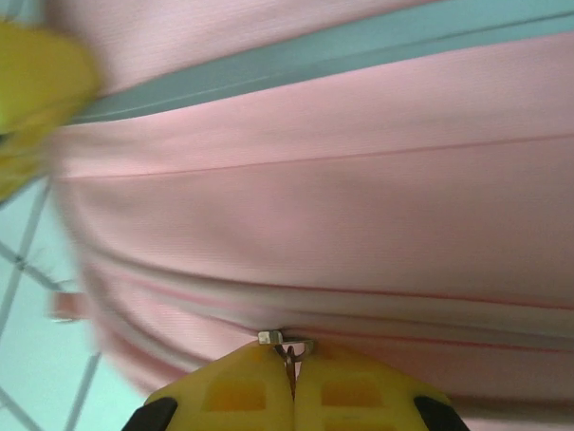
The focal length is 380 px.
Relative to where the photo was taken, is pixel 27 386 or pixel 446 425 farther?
pixel 27 386

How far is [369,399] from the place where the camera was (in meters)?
0.069

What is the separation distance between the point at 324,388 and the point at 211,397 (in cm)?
2.1

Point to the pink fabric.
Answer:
[342, 206]

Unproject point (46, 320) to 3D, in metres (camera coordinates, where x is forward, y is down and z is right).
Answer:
(0.270, 0.077, -0.177)

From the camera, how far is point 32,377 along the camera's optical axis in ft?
0.895

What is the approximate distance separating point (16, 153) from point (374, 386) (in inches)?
4.74

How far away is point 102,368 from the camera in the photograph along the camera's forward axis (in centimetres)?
24.6

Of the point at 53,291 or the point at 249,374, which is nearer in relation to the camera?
the point at 249,374

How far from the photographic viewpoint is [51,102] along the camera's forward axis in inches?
4.34

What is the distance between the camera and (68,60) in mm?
118

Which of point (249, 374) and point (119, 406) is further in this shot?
point (119, 406)

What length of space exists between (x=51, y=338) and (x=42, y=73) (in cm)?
22.7

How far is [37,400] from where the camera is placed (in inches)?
10.60

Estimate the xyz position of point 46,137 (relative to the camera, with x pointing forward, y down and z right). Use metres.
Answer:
(0.121, -0.026, -0.079)

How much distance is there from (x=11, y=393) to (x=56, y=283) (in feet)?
0.319

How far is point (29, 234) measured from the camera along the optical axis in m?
0.283

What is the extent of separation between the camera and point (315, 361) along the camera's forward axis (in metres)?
0.077
